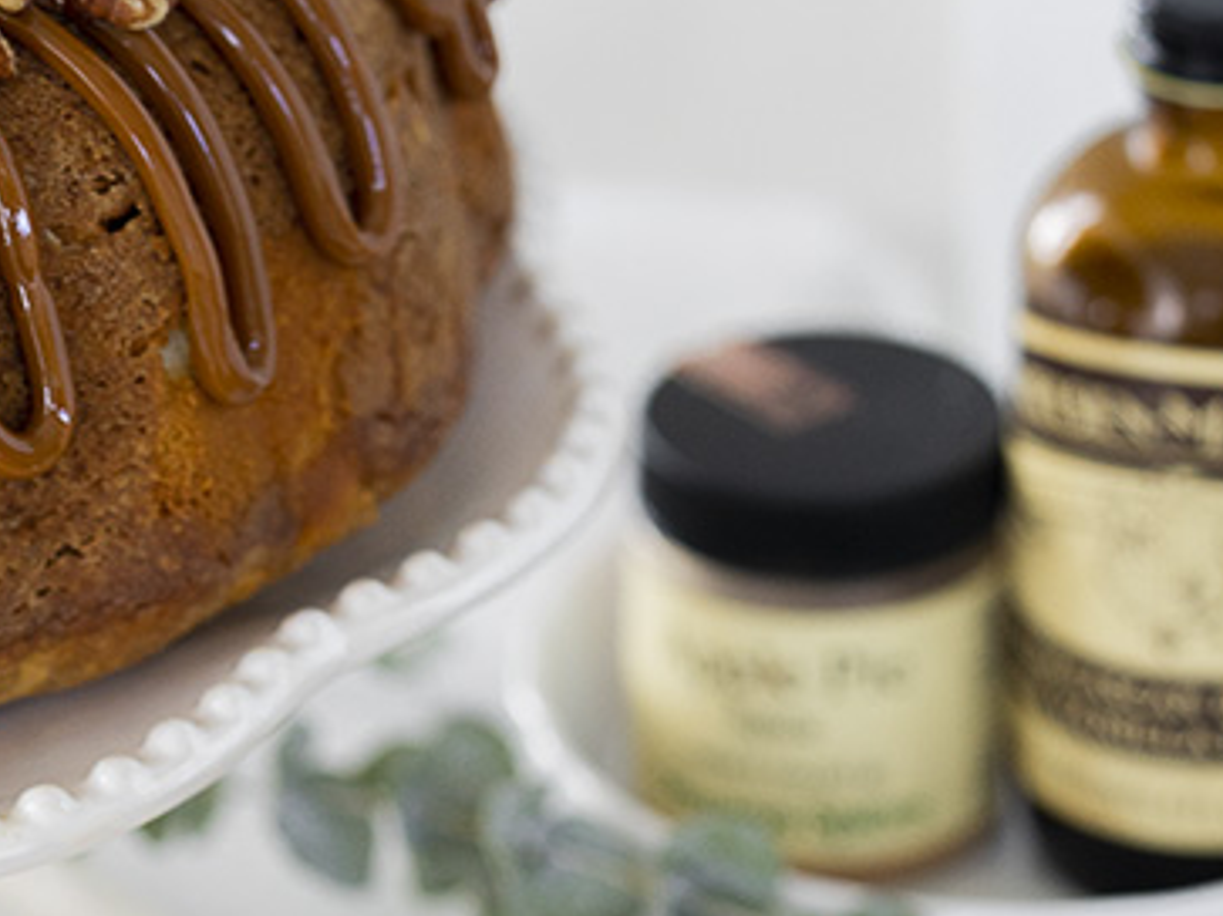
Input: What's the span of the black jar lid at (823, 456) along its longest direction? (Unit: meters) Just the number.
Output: 0.051
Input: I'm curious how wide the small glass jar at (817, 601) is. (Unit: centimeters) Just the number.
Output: 5.5
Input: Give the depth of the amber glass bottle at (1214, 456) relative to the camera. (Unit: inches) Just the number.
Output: 31.2
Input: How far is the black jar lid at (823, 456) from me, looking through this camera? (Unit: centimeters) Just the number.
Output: 81.7
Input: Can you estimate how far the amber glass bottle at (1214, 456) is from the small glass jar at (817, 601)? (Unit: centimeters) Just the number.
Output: 6.1
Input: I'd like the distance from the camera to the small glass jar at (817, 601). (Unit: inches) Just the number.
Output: 32.2
